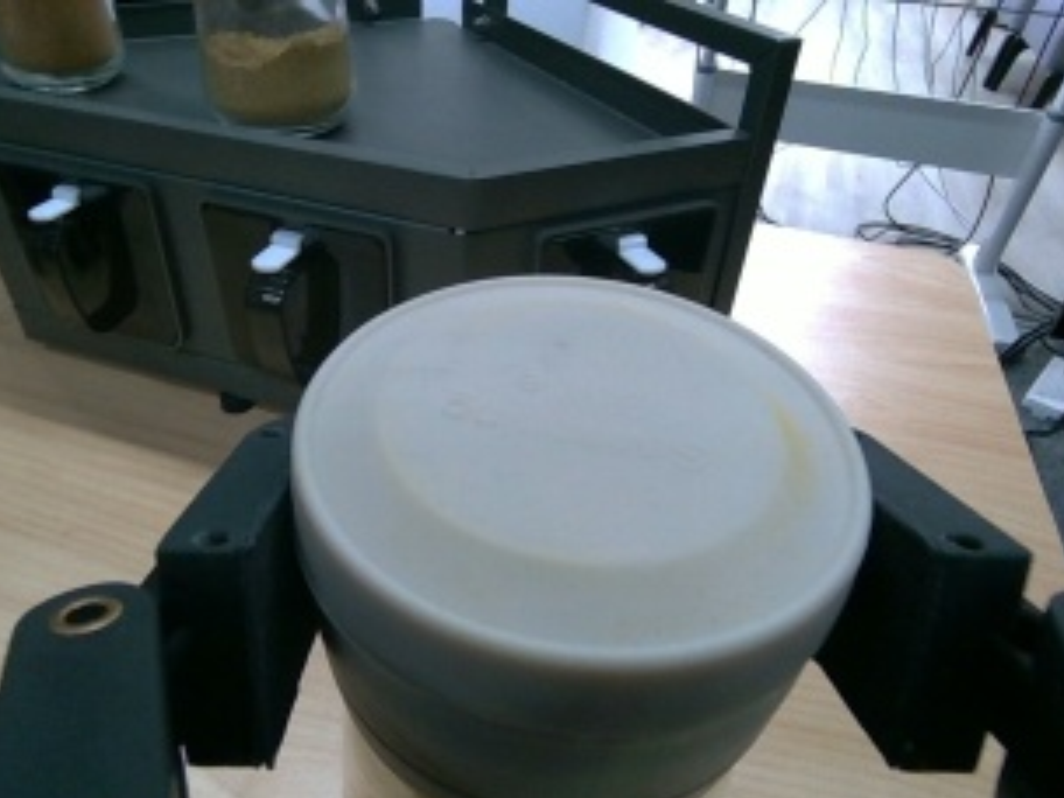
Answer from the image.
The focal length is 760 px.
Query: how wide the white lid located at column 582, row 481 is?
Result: Roughly 57 mm.
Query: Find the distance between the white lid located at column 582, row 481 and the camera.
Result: Approximately 73 mm.
